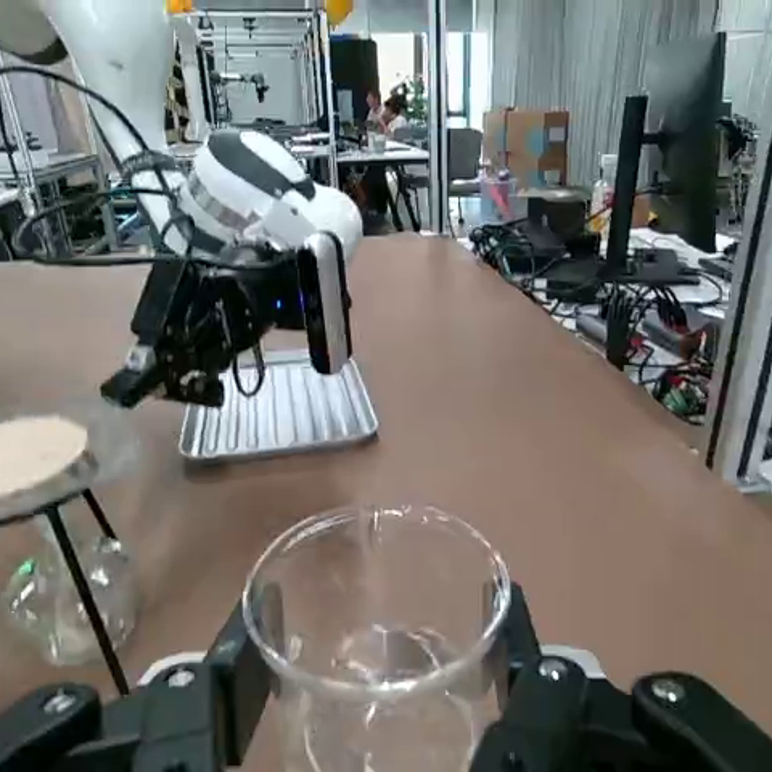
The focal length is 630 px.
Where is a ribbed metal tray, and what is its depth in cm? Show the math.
Location: (307, 410)
Edges: (185, 416), (366, 391)
Size in pixels = sqrt((366 - 185)^2 + (416 - 391)^2) = 183 px
Real size ≈ 20.2 cm
Distance = focal length * real size / size in pixels = 630 * 20.2 / 183 = 69.5 cm
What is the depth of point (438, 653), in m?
0.18
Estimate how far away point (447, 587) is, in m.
0.17
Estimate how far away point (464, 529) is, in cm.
16.3
